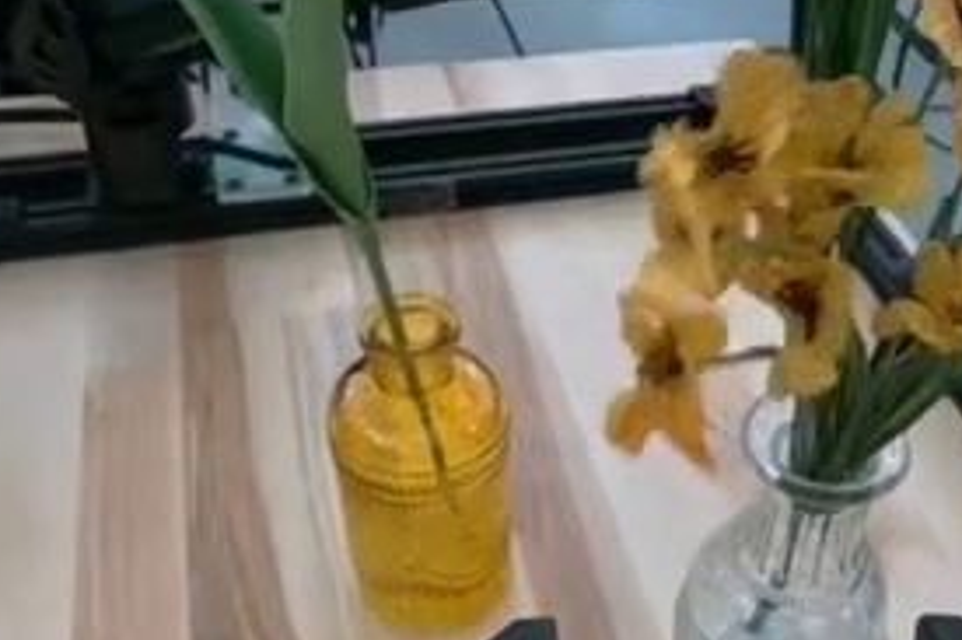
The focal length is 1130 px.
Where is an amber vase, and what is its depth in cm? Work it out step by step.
Pixel: (425, 522)
Edges: (334, 461), (505, 461)
Apparent size = 505 - 334 = 171 px
True size ≈ 6.0 cm
Depth = focal length · true size / apparent size = 1130 · 6.0 / 171 = 39.6 cm
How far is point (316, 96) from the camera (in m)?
0.263
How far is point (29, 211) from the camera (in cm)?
60.9
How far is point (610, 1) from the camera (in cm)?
310.7
